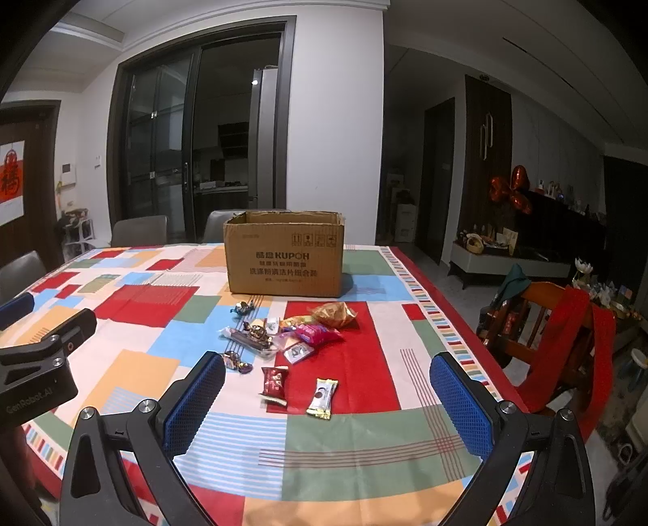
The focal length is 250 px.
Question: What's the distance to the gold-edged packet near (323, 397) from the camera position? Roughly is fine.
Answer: approximately 10 inches

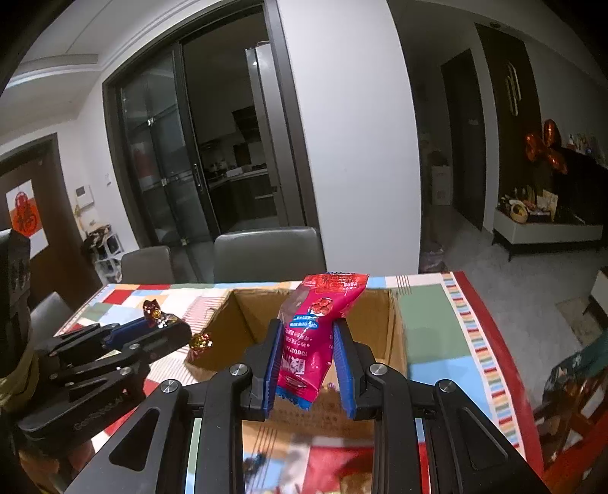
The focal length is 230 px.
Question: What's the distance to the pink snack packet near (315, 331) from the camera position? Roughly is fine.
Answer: approximately 4 inches

